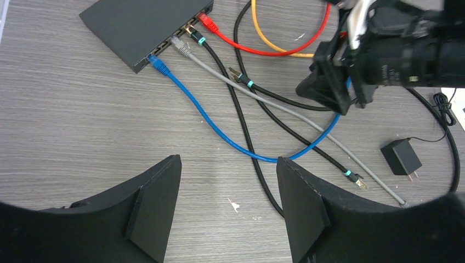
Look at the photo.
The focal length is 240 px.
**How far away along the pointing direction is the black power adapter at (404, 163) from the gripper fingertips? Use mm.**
Only counting the approach direction, the black power adapter at (404, 163) is forward of the fingertip plane by 114 mm.

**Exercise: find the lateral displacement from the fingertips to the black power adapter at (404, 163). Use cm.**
Measured sideways from the fingers, the position of the black power adapter at (404, 163) is 27 cm right.

